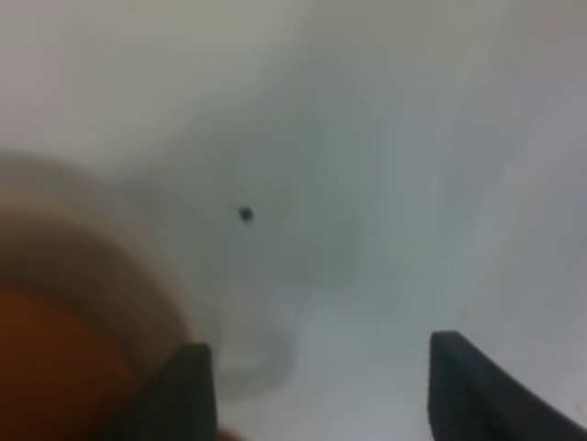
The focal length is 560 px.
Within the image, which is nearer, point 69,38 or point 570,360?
point 69,38

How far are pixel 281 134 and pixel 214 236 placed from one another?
3.2cm

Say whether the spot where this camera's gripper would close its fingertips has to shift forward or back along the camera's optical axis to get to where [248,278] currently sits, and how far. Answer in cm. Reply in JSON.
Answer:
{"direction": "forward", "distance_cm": 3.3}

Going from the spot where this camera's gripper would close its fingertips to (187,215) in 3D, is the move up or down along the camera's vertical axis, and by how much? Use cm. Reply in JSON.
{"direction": "up", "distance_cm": 3.1}

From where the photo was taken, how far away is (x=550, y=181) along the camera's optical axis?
157 millimetres

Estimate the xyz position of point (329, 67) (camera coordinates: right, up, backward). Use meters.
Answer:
(0.009, 0.039, -0.142)

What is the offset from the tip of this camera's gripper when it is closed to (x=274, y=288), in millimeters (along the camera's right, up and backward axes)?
(-8, 11, -34)

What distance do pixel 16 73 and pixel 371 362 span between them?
121 mm

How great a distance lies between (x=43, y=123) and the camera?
137 millimetres

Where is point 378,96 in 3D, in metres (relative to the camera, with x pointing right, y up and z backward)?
(0.021, 0.032, -0.145)

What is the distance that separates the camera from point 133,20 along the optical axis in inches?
5.27

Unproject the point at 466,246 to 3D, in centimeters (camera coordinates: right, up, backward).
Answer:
(4.8, -0.7, -15.9)

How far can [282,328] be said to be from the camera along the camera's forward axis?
0.519 feet

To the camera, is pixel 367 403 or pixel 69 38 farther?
pixel 367 403

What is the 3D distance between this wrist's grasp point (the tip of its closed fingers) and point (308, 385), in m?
0.05

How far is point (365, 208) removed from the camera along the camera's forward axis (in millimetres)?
153

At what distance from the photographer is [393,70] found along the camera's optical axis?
0.14 metres

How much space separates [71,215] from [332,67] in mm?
76

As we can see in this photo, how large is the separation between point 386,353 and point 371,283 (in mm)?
23

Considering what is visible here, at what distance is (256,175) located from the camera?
147 mm

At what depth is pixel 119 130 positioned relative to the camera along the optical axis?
14.0cm

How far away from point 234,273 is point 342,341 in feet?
0.12

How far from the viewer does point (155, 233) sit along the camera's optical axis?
147 mm

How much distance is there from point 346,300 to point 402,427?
4.6 centimetres
